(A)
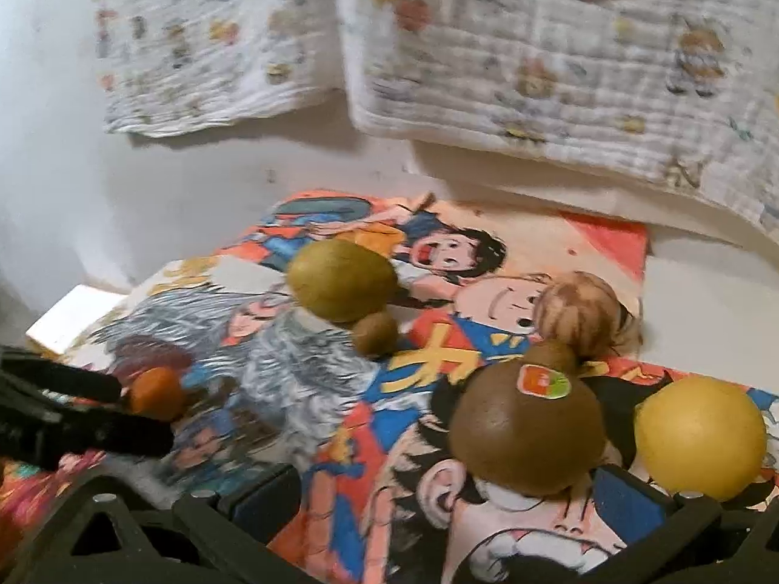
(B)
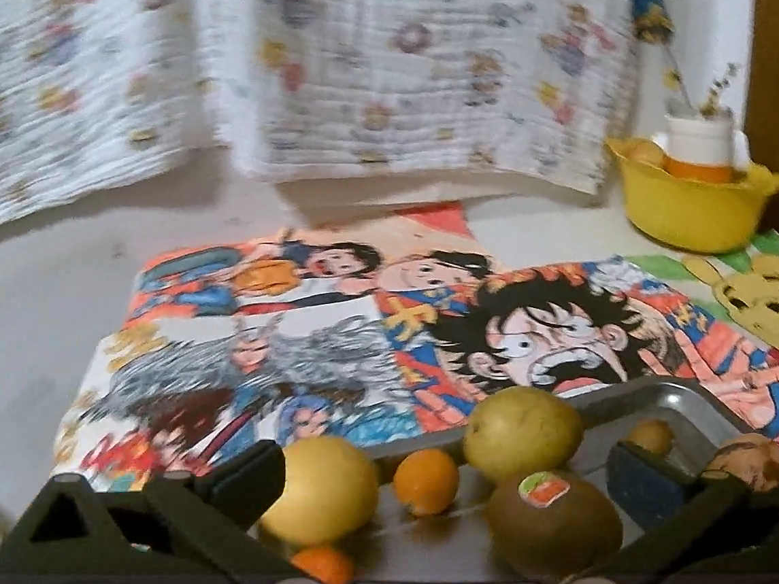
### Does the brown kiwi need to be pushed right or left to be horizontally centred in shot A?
left

